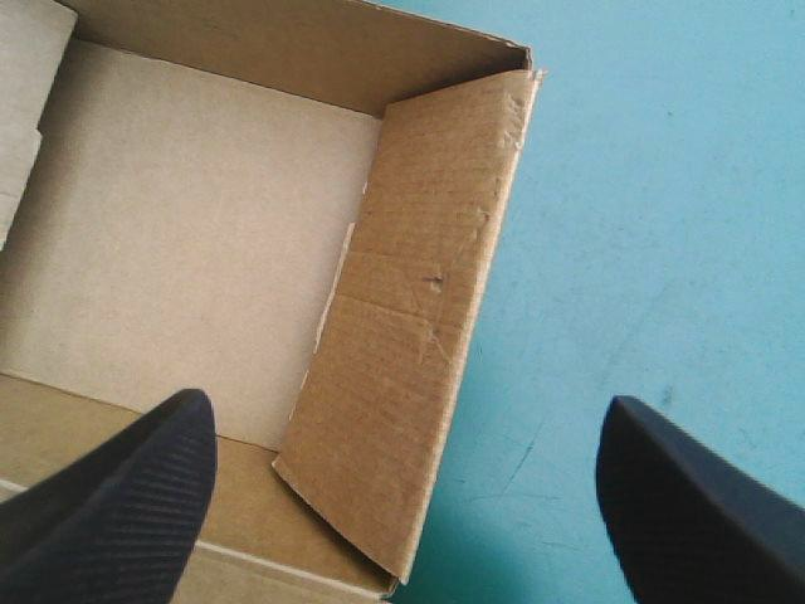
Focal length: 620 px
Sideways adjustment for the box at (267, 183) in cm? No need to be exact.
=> 7 to the left
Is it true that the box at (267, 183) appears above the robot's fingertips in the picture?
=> yes
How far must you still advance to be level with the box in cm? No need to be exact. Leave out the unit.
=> 21
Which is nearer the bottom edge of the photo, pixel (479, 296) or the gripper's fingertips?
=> the gripper's fingertips
